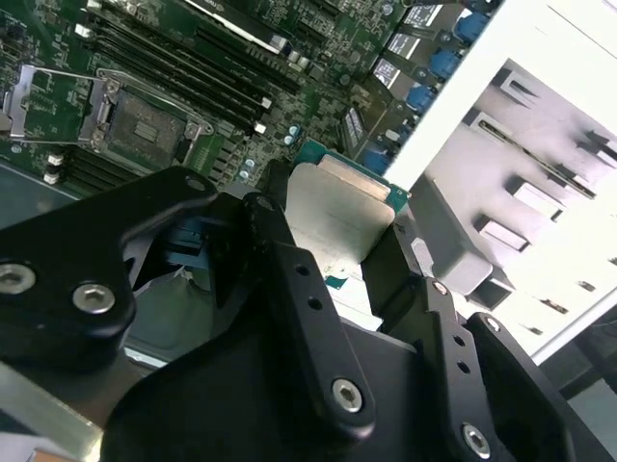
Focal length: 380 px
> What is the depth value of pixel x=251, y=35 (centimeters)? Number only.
23.2
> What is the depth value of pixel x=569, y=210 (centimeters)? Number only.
37.5
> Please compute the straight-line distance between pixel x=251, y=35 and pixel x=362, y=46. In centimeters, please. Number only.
10.6
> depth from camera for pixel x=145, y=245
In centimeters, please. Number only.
8.6
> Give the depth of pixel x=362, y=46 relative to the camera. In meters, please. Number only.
0.299
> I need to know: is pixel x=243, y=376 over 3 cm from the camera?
Yes
